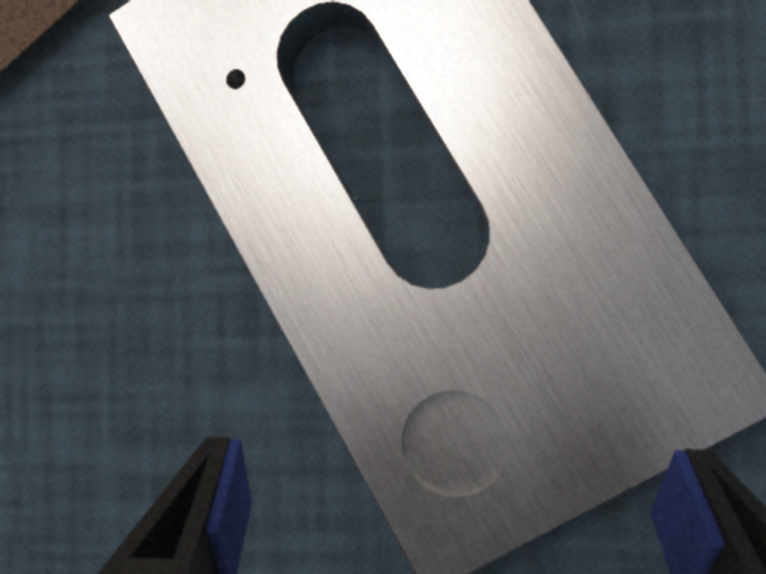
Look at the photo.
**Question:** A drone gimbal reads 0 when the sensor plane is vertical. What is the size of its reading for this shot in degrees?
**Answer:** 81°.

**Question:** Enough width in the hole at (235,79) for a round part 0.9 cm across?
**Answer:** No.

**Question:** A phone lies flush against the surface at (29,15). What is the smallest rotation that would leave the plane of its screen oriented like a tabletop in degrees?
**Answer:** 49°.

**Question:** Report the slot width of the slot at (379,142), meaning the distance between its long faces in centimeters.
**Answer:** 2.8 cm.

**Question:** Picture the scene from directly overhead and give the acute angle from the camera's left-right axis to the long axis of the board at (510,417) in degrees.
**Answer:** 60°.

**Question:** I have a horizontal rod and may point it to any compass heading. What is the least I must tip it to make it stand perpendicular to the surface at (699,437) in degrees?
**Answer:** 90°.

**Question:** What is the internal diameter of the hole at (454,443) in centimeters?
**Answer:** 2.6 cm.

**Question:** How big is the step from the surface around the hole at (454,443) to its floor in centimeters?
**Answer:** 0.4 cm.

